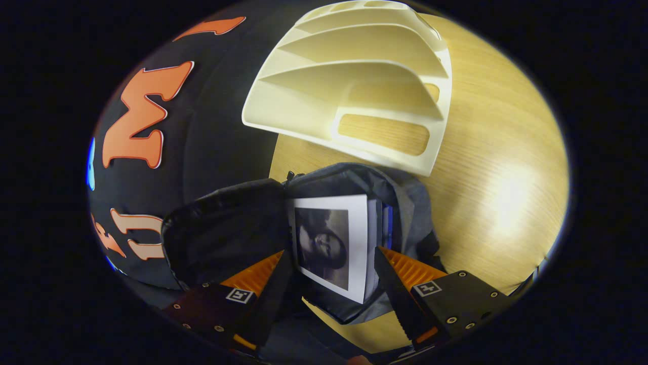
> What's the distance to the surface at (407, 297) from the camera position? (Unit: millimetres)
I'd say 61 mm.
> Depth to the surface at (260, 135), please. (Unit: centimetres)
About 53.0 cm from the camera.
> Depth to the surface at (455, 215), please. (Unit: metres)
The camera is 0.153 m from the surface at (455, 215).
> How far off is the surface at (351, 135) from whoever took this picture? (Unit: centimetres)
Close to 27.3 cm.
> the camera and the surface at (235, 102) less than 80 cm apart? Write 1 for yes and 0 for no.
1
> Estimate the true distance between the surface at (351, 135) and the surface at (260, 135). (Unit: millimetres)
Best guess: 395 mm.
